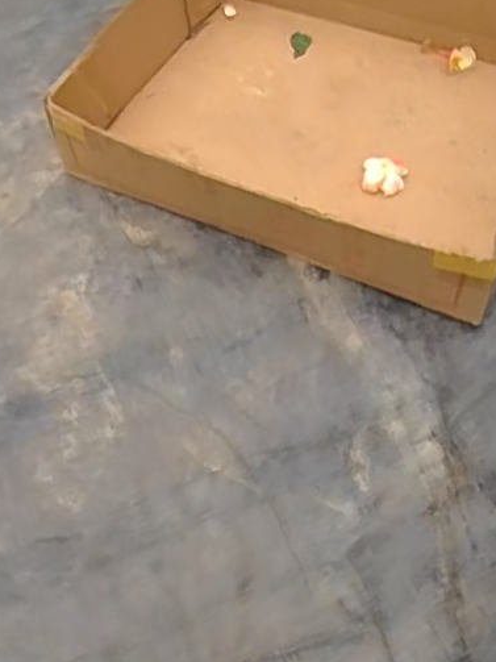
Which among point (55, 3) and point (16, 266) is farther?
point (55, 3)

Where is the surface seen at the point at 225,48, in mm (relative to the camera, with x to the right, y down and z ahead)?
(-34, -425, 1102)

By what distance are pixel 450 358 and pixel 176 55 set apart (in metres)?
0.610

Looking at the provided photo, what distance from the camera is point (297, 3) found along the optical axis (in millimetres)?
1108

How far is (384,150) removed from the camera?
96.3cm

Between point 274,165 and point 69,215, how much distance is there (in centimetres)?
27.2

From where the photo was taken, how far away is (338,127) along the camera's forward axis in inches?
39.65

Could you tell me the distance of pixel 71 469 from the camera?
0.772 meters

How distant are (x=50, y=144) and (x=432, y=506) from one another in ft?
2.229

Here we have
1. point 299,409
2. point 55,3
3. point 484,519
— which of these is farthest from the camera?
point 55,3

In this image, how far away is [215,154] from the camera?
1004 mm

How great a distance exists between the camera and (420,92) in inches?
40.04

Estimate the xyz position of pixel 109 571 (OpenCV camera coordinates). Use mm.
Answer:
(-126, 220, 714)

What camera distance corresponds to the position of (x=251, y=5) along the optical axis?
113.2cm

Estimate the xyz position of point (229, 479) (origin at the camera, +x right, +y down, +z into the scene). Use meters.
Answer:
(-0.018, 0.147, 0.762)

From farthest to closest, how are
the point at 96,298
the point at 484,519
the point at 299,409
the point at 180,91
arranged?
1. the point at 180,91
2. the point at 96,298
3. the point at 299,409
4. the point at 484,519

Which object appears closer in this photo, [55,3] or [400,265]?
[400,265]

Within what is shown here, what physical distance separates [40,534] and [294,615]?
0.251 metres

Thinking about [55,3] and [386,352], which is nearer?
[386,352]

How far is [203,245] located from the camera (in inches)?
35.60

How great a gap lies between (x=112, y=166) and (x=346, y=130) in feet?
1.051

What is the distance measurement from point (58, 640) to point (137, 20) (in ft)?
2.444

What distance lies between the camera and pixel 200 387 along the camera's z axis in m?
0.814
